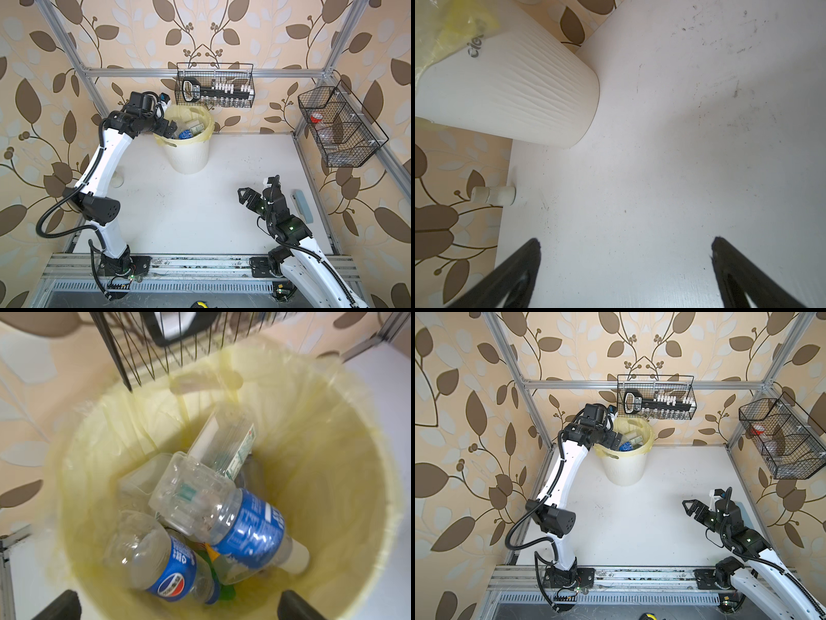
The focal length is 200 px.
required lateral move for the liner near (330, 463): Right.
jaw tips to the liner near (330, 463) forward along the gripper's pointing direction: 0.12 m.
fingers-to-liner near (330, 463) vertical offset, tool frame: Up: 0.02 m.
